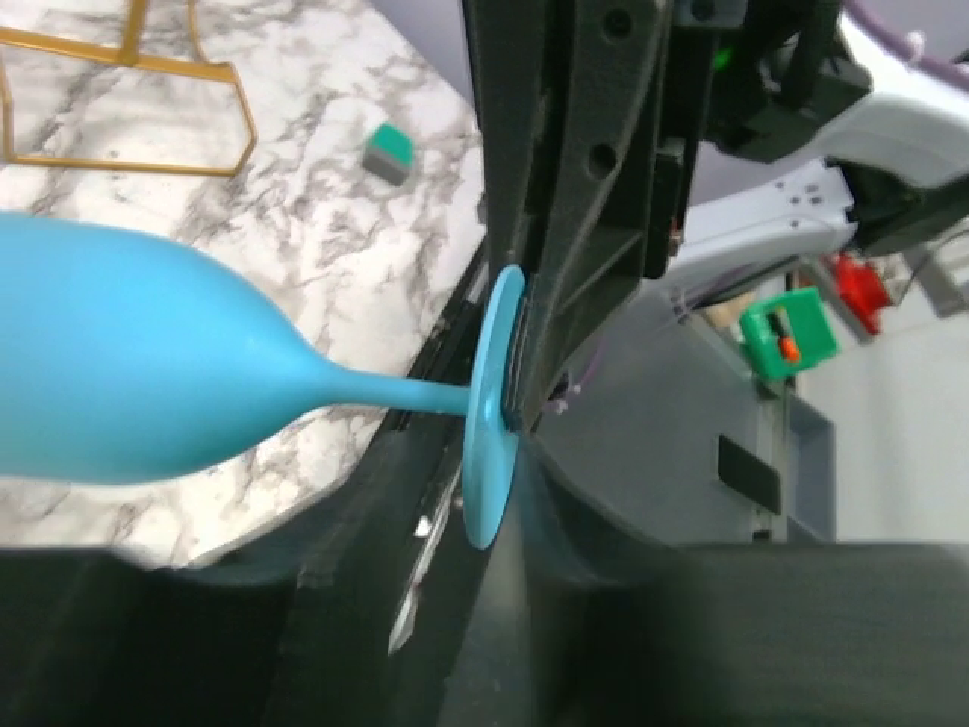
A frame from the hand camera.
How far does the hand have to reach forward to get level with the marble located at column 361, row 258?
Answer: 0.340 metres
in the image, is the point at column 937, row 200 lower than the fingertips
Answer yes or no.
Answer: No
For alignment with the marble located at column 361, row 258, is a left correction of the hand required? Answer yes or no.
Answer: Yes
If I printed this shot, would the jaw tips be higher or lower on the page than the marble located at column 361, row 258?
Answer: Lower
